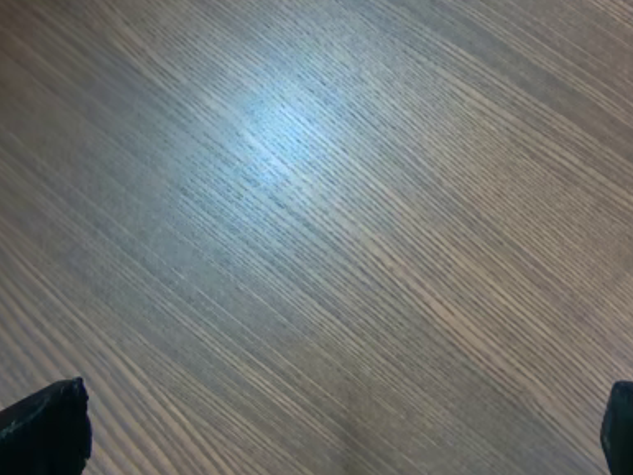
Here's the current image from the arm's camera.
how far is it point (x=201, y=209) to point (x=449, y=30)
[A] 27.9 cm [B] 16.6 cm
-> B
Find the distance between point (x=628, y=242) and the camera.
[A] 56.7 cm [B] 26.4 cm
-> B
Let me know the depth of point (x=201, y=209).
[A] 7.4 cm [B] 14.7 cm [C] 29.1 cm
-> C
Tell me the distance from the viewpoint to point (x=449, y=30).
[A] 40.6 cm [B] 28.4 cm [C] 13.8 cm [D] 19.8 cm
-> B
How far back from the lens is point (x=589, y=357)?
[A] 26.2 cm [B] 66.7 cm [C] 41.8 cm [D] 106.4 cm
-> A
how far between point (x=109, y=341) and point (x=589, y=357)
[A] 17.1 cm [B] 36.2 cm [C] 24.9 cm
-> C
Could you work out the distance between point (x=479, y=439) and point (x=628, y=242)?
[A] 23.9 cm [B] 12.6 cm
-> B
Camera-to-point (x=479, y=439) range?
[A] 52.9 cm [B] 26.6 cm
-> B
